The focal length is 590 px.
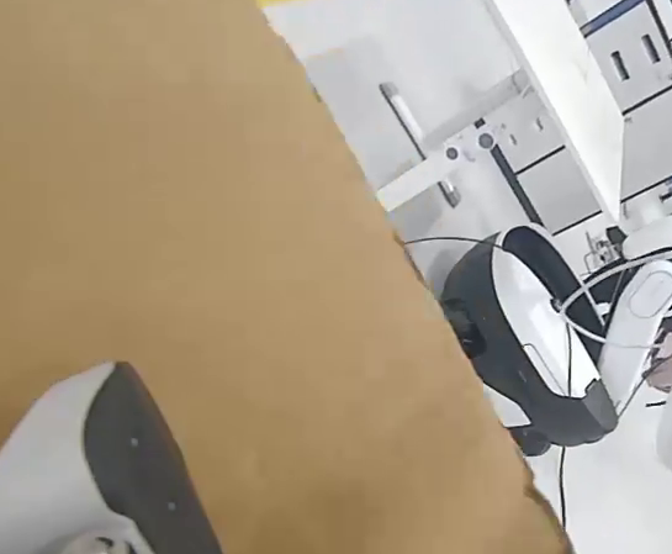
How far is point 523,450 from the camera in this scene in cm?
179.3

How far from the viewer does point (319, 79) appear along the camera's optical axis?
1984 mm

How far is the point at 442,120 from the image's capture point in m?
2.571

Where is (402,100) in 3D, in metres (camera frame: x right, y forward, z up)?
(0.251, 2.280, 0.645)

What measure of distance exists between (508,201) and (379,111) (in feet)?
2.951

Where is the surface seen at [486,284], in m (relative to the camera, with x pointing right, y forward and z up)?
(0.423, 1.642, -0.016)

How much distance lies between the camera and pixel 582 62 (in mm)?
1729

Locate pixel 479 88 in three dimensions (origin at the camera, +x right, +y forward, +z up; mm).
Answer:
(731, 3101, 960)

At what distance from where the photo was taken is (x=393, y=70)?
243.7 centimetres

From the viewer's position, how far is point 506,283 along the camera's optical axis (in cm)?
164.5

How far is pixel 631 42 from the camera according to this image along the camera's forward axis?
7.970 ft

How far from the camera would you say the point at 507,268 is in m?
1.669

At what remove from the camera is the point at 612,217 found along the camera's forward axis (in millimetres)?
1243
